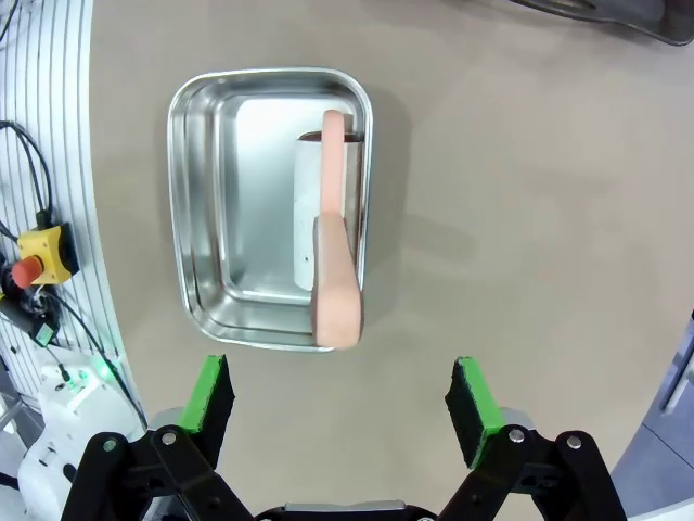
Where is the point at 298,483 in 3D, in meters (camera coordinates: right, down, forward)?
(-0.059, 0.255, 0.417)

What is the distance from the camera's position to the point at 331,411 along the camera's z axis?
36.6 centimetres

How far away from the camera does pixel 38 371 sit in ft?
1.981

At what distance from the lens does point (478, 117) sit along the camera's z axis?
0.256 m

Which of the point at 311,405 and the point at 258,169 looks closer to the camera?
the point at 258,169

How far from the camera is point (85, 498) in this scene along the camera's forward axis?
6.3 cm

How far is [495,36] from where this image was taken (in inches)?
9.14

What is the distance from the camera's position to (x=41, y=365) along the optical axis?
0.578m

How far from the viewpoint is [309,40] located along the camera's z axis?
9.66 inches

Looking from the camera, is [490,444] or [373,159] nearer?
[490,444]

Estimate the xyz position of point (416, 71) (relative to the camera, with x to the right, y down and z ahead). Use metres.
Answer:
(0.048, -0.137, 0.248)

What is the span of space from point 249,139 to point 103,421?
1.797 ft

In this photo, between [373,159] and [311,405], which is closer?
[373,159]

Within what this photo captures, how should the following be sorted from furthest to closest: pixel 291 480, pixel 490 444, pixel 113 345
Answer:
pixel 113 345, pixel 291 480, pixel 490 444

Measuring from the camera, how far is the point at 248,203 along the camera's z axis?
0.961 ft

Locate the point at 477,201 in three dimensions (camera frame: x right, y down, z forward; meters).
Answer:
(0.096, -0.050, 0.280)

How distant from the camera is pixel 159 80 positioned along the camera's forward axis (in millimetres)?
261

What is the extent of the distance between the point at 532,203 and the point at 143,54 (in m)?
0.329

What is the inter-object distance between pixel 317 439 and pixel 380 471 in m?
0.084

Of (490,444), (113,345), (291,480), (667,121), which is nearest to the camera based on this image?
(490,444)

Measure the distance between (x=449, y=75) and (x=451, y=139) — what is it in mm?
47

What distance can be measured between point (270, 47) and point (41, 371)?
0.721m

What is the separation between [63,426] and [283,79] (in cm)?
60.3
